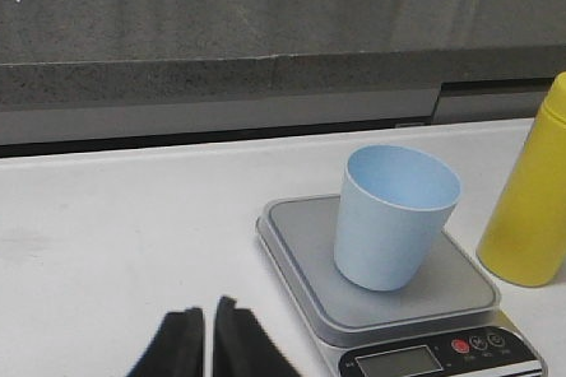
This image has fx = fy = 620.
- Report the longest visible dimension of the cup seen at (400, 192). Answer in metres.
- 0.100 m.
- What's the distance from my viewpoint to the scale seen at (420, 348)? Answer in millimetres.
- Looks like 422 mm.
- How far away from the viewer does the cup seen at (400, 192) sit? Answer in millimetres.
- Around 448 mm.
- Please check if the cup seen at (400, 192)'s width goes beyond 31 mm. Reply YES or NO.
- YES
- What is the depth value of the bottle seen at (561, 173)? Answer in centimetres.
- Estimated at 46.0 cm.
